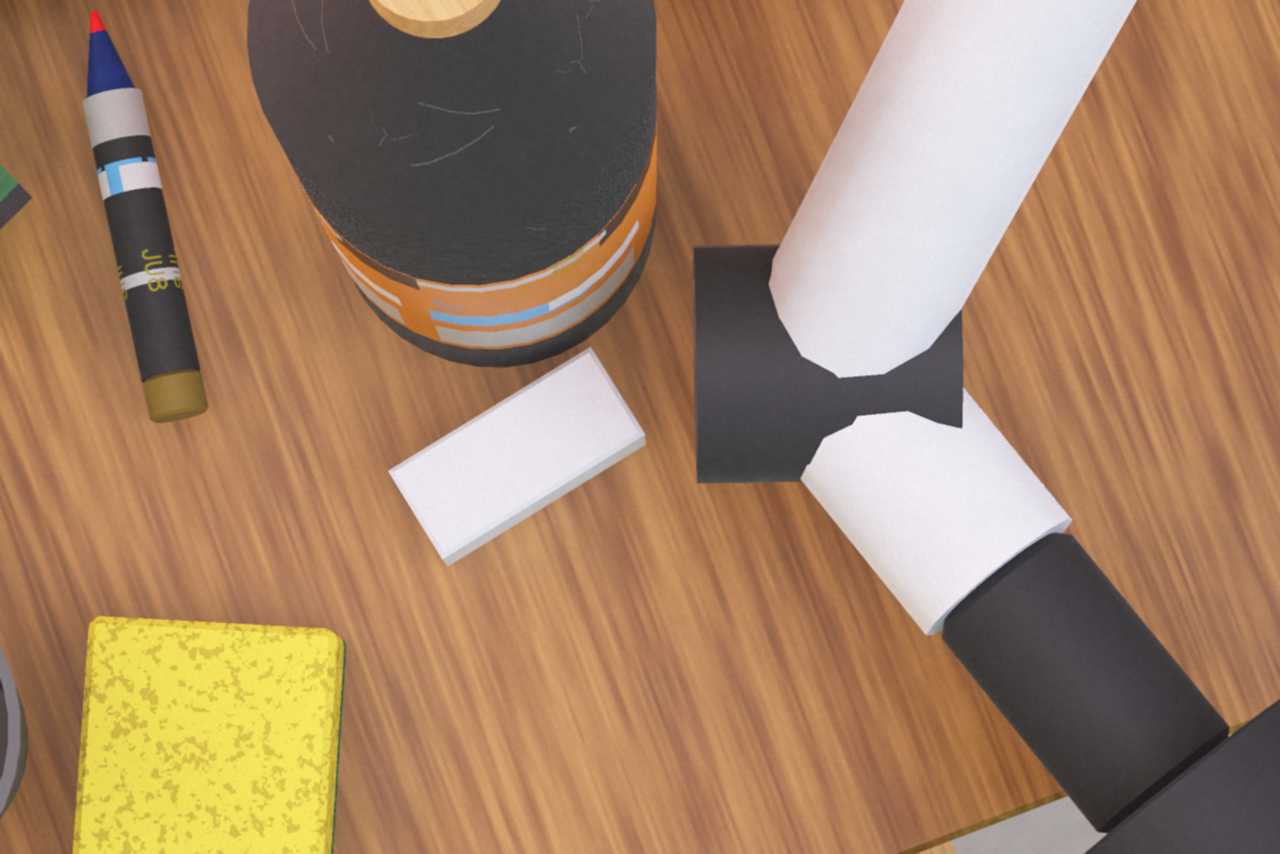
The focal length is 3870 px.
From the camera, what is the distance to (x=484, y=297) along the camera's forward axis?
922 millimetres

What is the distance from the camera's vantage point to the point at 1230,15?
41.99 inches

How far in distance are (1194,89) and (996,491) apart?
0.174 meters

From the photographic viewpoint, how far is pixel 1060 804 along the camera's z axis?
1766mm

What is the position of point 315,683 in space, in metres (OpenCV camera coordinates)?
(-0.085, 0.067, 1.015)

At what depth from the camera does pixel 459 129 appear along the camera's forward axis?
79.7 centimetres

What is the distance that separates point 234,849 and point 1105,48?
12.48 inches

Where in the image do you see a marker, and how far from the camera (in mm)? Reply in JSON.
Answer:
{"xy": [141, 235], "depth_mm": 1045}

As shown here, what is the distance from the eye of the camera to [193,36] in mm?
1067

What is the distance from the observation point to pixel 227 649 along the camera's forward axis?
3.333 ft

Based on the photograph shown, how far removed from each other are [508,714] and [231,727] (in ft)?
0.258

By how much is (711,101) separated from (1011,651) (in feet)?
0.665

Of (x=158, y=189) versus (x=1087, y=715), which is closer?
(x=1087, y=715)

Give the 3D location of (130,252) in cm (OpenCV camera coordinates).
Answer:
(-13.7, -4.7, 104.5)

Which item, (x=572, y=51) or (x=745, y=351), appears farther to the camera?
(x=745, y=351)

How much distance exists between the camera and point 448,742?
1046mm

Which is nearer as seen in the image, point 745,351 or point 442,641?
point 745,351

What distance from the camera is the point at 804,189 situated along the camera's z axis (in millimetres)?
1062
